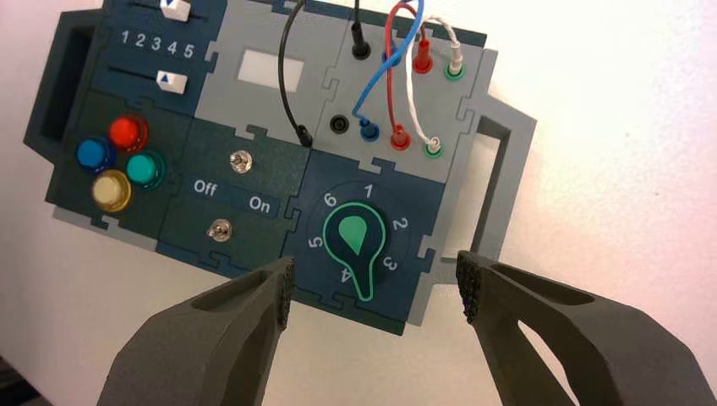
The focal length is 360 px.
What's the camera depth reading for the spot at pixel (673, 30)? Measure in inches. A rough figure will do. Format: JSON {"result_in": 10}
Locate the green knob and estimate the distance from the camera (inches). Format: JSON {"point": [355, 241], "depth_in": 9}
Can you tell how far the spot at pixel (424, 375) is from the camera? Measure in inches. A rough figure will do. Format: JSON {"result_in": 10}
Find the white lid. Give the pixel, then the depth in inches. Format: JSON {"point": null, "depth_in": null}
